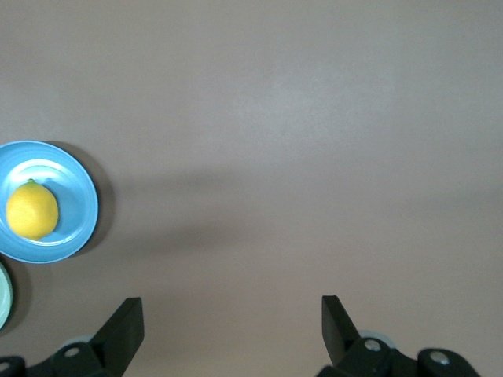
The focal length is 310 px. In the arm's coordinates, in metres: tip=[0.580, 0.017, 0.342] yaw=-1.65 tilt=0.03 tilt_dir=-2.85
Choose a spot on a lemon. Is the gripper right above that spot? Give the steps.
Lemon: at (32, 212)
Spot straight below the gripper: (242, 194)
Gap right in the picture ≈ -0.307 m
Gap up in the picture ≈ -0.011 m
Picture right, in the arm's axes = (cos(yaw), sin(yaw)) = (cos(-1.65), sin(-1.65)) = (-0.079, -0.997)
Picture up, in the arm's axes = (-sin(yaw), cos(yaw)) = (0.997, -0.079)
Move = gap right · picture right + gap up · picture up = -0.307 · (-0.079, -0.997) + (-0.011) · (0.997, -0.079) = (0.013, 0.307) m
New position = tip + move = (0.580, 0.017) + (0.013, 0.307) = (0.593, 0.324) m
Length of the move = √(0.013² + 0.307²) = 0.307 m
Lined up (within 0.02 m)? 0.307 ≥ 0.02, so no
